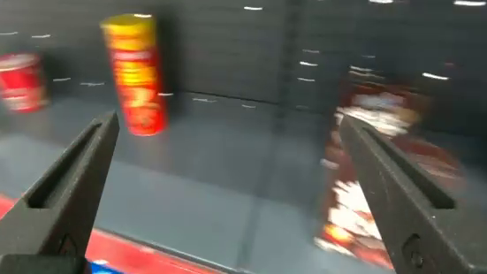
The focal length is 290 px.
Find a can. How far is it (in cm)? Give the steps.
Pixel: (16, 77)
Edge pixels: (6, 56), (19, 112)
Size in the image = √((19 - 6)² + (112 - 56)²) = 57 px
True size ≈ 11.6 cm
Depth = focal length · true size / size in the image = 290 · 11.6 / 57 = 59.0 cm
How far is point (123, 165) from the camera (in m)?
0.470
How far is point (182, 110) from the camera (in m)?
0.570
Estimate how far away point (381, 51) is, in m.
0.455
